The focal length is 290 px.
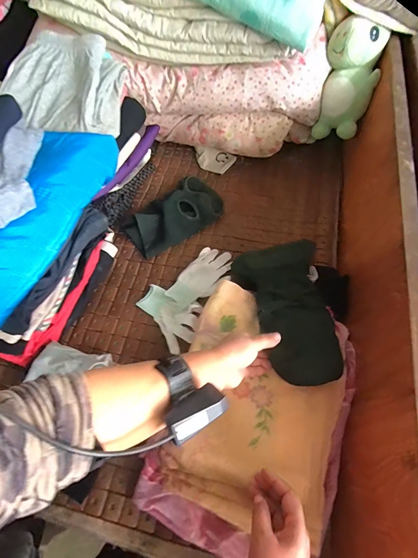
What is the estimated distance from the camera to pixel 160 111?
0.759m

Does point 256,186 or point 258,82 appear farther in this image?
point 256,186

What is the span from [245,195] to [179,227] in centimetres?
20.6

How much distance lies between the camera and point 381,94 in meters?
0.667

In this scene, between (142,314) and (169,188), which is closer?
(142,314)

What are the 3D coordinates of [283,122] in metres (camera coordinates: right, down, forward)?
(0.183, -0.389, 0.725)

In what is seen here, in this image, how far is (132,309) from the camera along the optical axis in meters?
0.649

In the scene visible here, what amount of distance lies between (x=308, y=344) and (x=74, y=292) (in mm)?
483

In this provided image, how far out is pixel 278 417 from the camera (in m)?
0.467

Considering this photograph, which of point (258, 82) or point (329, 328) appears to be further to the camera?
point (258, 82)

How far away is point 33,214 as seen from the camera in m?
0.445

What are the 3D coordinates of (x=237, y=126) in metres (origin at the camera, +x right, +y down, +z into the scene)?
(0.070, -0.384, 0.732)

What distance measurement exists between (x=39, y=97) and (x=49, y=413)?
2.060 ft

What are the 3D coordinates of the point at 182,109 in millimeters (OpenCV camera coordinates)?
(-69, -434, 738)

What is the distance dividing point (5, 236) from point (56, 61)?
432mm

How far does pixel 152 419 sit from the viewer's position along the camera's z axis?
1.021 feet

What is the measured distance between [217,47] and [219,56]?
0.017 meters

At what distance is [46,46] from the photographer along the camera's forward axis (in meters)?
0.592

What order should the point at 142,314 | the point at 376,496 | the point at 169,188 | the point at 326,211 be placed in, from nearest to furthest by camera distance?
the point at 376,496 → the point at 142,314 → the point at 326,211 → the point at 169,188

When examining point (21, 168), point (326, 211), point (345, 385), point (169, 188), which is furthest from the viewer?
point (169, 188)

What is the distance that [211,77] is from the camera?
68.2 centimetres

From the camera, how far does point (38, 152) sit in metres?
0.500

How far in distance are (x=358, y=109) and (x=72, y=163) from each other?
0.658 metres
